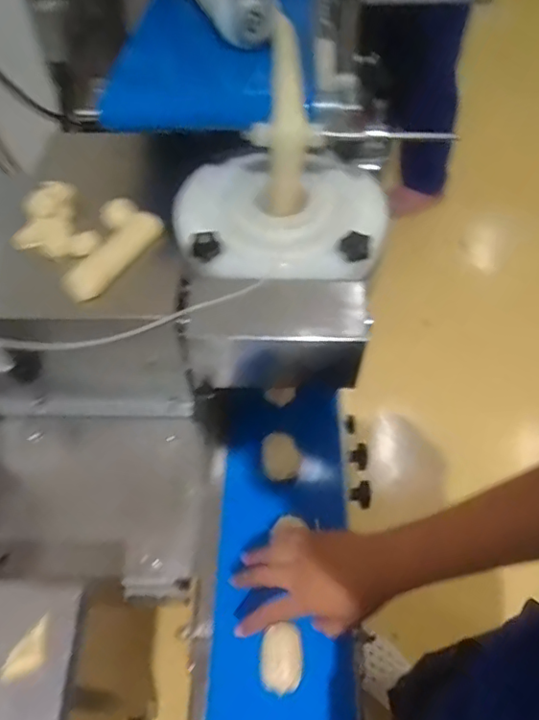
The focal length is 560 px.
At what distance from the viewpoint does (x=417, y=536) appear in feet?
1.545

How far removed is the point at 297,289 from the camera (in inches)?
24.99

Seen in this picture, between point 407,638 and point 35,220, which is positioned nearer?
point 35,220

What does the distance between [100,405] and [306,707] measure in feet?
1.521

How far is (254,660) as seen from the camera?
585 mm

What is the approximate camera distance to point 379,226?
2.232ft

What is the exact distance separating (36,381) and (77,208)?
0.243 m

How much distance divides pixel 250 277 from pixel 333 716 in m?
0.475

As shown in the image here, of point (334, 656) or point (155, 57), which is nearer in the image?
point (334, 656)

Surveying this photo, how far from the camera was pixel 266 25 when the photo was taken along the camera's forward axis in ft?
2.271

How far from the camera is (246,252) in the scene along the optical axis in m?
0.665

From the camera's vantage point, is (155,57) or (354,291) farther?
(155,57)

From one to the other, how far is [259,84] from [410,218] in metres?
1.612

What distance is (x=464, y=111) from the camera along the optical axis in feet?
6.456

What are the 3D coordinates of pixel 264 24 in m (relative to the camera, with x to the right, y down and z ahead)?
(-0.007, -0.415, 0.692)

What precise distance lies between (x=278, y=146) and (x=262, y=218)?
0.282 feet

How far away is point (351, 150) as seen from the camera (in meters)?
0.768

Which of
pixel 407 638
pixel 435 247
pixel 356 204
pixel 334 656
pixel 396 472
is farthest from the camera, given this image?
pixel 435 247

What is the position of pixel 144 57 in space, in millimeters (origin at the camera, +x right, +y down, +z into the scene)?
(-177, -428, 791)

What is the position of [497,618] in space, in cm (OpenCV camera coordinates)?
(44.3, 50.3, 108.8)

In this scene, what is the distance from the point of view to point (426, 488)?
166.0cm

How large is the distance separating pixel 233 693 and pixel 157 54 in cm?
81.0

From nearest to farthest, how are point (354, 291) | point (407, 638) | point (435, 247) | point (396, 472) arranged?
1. point (354, 291)
2. point (407, 638)
3. point (396, 472)
4. point (435, 247)
